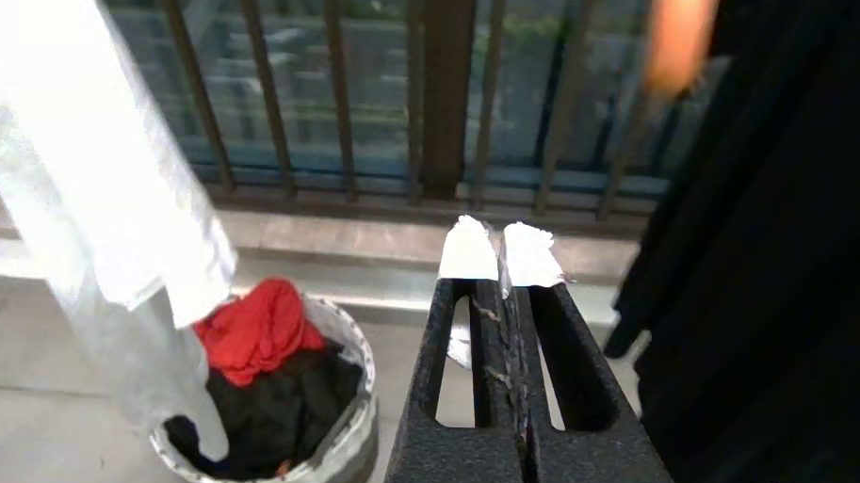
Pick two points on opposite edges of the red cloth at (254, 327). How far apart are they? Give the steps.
True size ≈ 13.5 cm
Edges: (240, 299), (275, 369)
Size in the image = √((275 − 240)² + (369 − 299)²) = 78 px
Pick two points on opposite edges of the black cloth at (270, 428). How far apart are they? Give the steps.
True size ≈ 15.2 cm
Edges: (258, 376), (279, 467)
Size in the image = √((279 − 258)² + (467 − 376)²) = 93 px
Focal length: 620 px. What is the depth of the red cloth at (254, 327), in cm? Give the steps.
Depth = focal length × true size / size in the image = 620 × 13.5 / 78 = 107.3 cm
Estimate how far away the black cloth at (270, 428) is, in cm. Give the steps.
Depth = focal length × true size / size in the image = 620 × 15.2 / 93 = 101.3 cm
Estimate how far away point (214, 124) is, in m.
1.210
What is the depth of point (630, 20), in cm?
94.0
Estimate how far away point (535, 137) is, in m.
1.146
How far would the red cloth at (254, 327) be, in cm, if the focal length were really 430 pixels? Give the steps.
Depth = focal length × true size / size in the image = 430 × 13.5 / 78 = 74.4 cm
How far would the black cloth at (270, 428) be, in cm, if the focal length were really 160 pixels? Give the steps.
Depth = focal length × true size / size in the image = 160 × 15.2 / 93 = 26.2 cm
